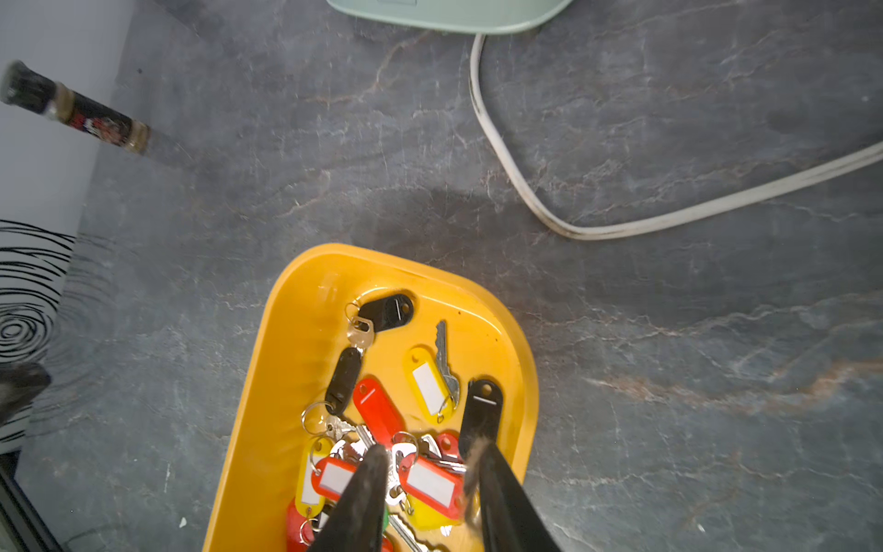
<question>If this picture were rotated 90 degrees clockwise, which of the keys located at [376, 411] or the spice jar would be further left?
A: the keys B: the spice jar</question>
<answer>A: the keys</answer>
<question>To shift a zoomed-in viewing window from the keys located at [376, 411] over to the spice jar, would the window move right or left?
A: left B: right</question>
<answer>A: left</answer>
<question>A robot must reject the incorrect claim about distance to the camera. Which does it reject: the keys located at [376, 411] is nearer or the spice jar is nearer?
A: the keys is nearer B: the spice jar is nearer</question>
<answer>B: the spice jar is nearer</answer>
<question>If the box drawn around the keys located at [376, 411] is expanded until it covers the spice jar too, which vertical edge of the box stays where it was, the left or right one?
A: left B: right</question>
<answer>B: right</answer>
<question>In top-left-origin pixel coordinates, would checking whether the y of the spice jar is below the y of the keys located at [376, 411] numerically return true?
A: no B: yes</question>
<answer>B: yes</answer>
